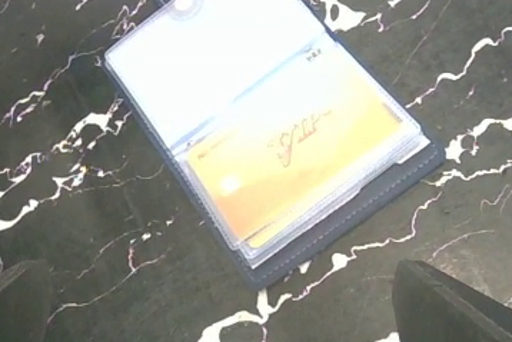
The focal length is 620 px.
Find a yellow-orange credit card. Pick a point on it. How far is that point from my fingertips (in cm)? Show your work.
Where the fingertips would meet: pixel (220, 273), depth ≈ 14.9 cm
Yellow-orange credit card: pixel (313, 122), depth ≈ 28.0 cm
Ahead = object depth - fingertip depth = 28.0 - 14.9 = 13.1 cm
Right of the fingertips ≈ 4.0 cm
Down from the fingertips ≈ -5.1 cm
Distance = √(ahead² + right² + down²) = √(13.1² + 4.0² + (-5.1)²) = 14.6 cm
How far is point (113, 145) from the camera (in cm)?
32.3
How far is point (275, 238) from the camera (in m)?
0.27
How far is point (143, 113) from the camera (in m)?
0.31
